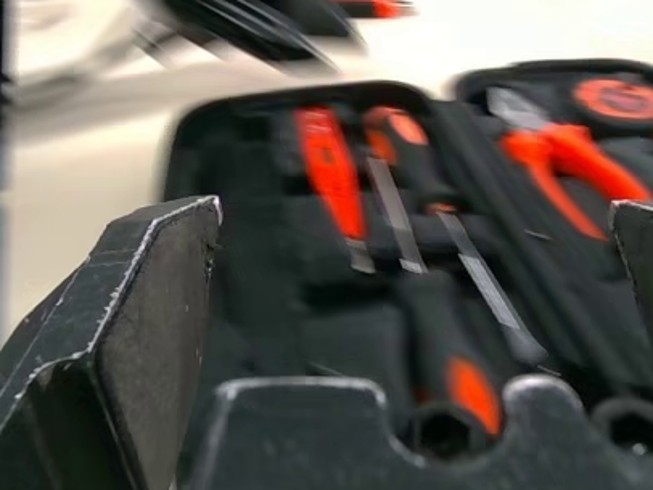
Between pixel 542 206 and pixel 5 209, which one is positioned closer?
pixel 542 206

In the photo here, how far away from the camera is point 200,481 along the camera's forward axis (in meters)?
0.047

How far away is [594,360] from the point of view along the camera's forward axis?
207mm

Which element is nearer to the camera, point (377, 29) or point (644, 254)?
point (644, 254)

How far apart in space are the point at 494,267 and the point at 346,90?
0.141 meters

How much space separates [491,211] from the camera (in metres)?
0.267

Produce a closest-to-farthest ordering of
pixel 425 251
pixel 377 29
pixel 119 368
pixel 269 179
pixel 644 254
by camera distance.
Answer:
1. pixel 119 368
2. pixel 644 254
3. pixel 425 251
4. pixel 269 179
5. pixel 377 29

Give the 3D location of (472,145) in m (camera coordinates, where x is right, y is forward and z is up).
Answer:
(0.070, 0.300, 0.048)

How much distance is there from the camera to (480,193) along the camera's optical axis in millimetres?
276

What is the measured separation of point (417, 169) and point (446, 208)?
0.029 metres

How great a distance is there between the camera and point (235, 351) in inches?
8.69

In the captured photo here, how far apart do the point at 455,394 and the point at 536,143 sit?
0.500ft

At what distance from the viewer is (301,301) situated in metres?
0.245

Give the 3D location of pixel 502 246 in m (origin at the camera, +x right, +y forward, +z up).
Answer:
(0.072, 0.255, 0.000)

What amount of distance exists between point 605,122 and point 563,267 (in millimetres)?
122

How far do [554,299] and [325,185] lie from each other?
0.111 m

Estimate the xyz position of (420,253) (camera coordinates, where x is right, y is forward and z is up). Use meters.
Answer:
(0.038, 0.254, -0.003)

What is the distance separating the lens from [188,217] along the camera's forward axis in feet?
0.297

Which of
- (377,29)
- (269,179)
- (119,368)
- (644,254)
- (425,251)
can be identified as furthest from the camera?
(377,29)

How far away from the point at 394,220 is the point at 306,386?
21.8 centimetres

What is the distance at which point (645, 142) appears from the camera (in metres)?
0.308

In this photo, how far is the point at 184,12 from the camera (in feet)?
1.095

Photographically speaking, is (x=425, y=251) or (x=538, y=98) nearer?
(x=425, y=251)
